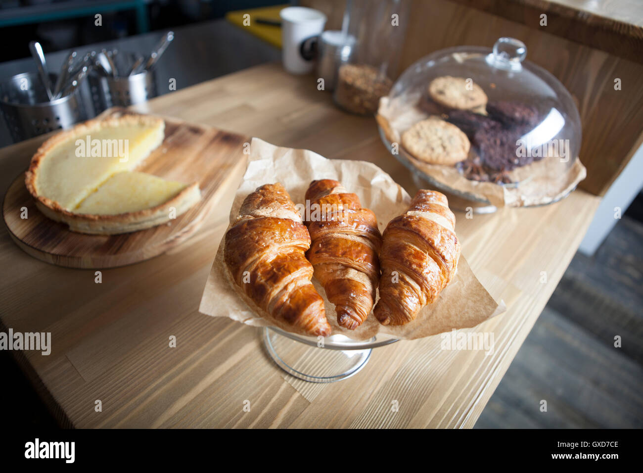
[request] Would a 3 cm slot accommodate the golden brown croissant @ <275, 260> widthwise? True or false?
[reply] false
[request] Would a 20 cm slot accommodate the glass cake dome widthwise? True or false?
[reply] false
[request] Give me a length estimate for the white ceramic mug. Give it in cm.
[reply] 12.8 cm
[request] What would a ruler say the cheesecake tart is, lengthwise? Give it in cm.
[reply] 22.8 cm
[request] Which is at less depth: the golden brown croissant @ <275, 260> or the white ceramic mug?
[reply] the golden brown croissant
